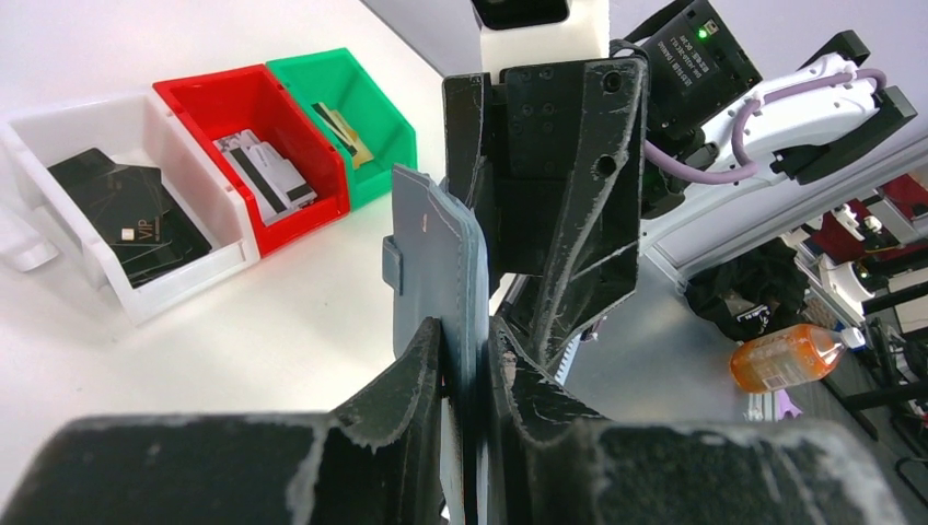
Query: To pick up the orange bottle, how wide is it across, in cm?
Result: 9.2 cm
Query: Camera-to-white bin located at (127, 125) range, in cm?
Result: 43.6 cm
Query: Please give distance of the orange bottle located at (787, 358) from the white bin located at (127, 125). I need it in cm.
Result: 97.6 cm
